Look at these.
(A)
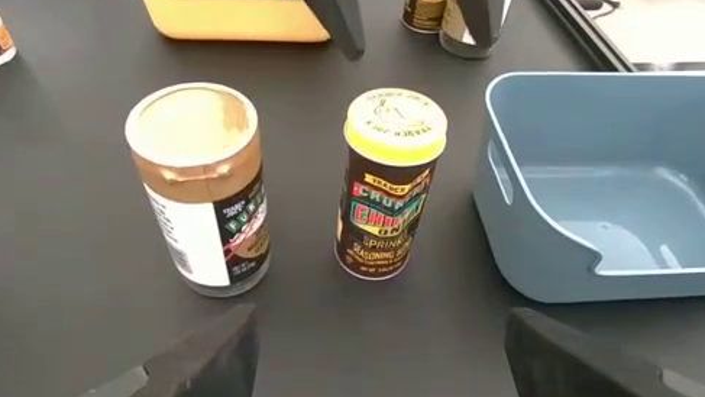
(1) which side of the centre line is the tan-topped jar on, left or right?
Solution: left
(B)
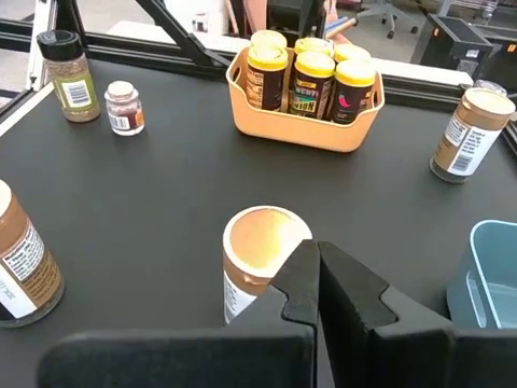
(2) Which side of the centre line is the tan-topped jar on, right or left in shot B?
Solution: right
